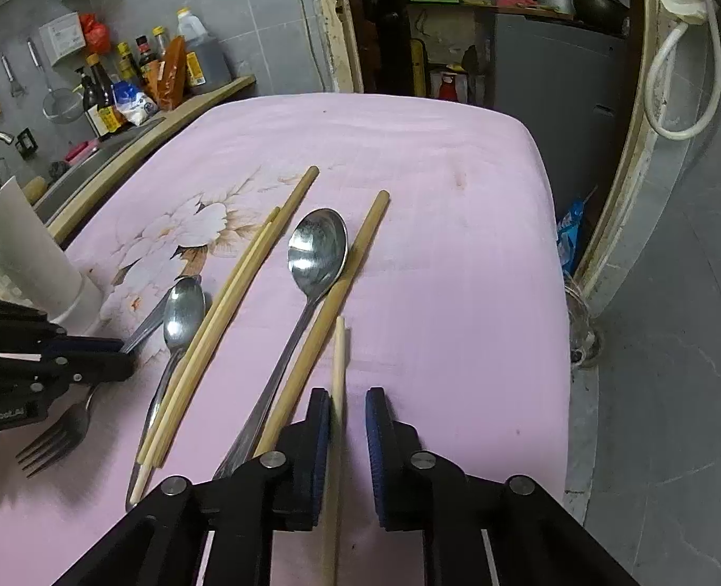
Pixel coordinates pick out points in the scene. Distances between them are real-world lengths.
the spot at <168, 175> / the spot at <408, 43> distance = 134 centimeters
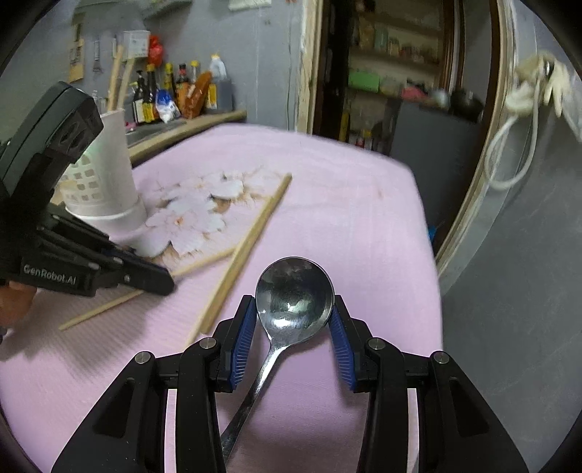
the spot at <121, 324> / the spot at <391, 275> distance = 21 centimeters
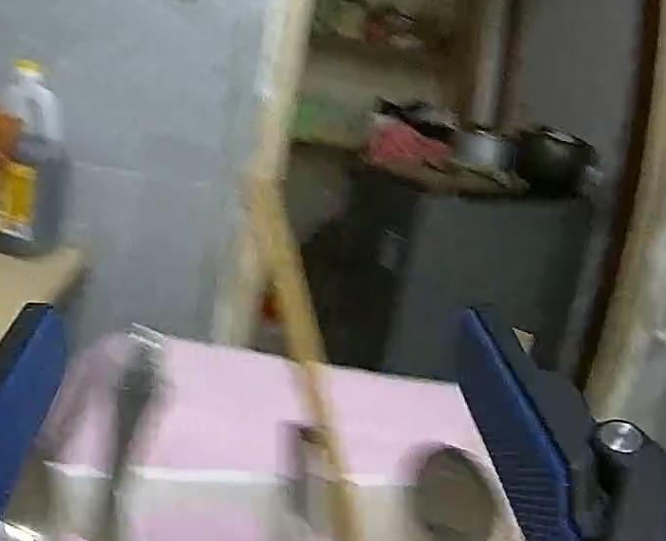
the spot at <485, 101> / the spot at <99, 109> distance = 161 centimeters
